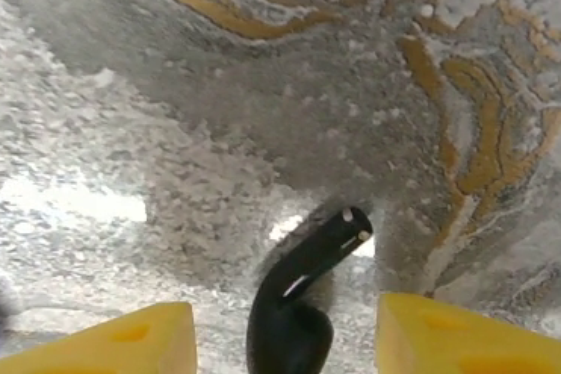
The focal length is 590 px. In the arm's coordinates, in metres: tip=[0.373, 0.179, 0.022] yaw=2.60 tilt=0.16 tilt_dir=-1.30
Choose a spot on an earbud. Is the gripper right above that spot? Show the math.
Earbud: pixel (288, 333)
Spot straight below the gripper: (287, 312)
Offset right in the picture ≈ 0.001 m
Offset up in the picture ≈ -0.003 m
Picture right, in the arm's axes = (cos(yaw), sin(yaw)) = (cos(2.60), sin(2.60)) = (-0.857, 0.516)
Picture up, in the arm's axes = (-sin(yaw), cos(yaw)) = (-0.516, -0.857)
Move = offset right × picture right + offset up × picture up = 0.001 × (-0.857, 0.516) + (-0.003) × (-0.516, -0.857) = (0.001, 0.003) m
Goal = tip + move = (0.373, 0.179) + (0.001, 0.003) = (0.374, 0.182) m
Length of the move = √(0.001² + 0.003²) = 0.003 m
Lined up (within 0.02 m)? 0.003 < 0.02, so yes
